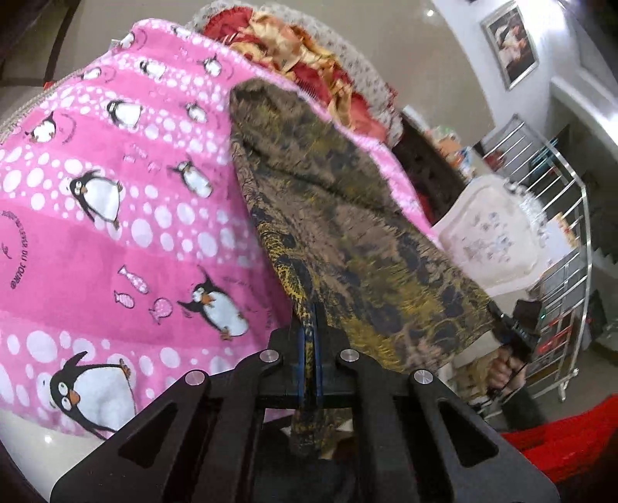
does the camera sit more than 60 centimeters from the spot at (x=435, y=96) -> Yes
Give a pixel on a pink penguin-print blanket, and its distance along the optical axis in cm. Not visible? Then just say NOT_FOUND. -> (x=116, y=201), 13.9 centimeters
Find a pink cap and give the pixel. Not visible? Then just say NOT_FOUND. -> NOT_FOUND
